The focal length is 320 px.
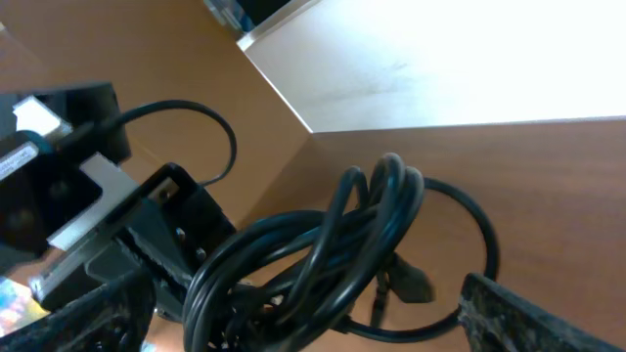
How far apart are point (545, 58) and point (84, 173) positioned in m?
0.583

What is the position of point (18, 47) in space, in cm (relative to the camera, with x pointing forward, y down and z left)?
(68.5, -27.6, 63.5)

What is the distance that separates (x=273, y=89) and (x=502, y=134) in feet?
2.304

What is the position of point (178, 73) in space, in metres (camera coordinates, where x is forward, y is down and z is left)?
(0.881, -0.281, 0.368)

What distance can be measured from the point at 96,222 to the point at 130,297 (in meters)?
0.112

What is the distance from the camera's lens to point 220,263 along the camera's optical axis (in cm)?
12.4

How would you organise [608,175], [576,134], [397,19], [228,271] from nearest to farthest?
[228,271]
[608,175]
[576,134]
[397,19]

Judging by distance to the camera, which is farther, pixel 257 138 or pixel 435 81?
pixel 257 138

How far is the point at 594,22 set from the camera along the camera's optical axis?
400 mm

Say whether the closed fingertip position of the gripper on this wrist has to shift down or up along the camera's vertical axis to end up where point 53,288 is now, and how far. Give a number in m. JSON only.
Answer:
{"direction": "down", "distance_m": 0.022}

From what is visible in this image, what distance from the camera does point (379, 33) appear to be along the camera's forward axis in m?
0.622

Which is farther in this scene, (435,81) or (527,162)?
(435,81)

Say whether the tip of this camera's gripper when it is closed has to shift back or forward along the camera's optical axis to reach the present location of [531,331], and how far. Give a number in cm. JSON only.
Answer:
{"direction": "back", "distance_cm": 2.9}

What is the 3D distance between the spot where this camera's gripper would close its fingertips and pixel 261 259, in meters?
0.036

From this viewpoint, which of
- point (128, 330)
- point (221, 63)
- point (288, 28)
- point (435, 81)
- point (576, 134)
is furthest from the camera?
point (221, 63)

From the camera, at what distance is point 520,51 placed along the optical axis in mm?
482

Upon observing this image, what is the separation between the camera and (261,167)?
41.58 inches

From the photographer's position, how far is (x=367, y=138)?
0.886 metres

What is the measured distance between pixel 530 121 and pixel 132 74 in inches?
35.64

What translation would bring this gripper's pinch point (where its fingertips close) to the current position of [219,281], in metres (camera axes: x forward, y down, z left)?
(0.025, 0.006, 0.034)

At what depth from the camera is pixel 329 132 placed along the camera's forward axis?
3.497ft

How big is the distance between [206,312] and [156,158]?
84.6 centimetres

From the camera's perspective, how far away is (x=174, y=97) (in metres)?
0.880

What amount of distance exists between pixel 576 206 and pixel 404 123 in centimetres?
42.8

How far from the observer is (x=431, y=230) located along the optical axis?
1.779 ft

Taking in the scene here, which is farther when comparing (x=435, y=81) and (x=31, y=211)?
(x=435, y=81)

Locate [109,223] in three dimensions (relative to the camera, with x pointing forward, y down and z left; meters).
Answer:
(0.170, 0.026, 0.109)
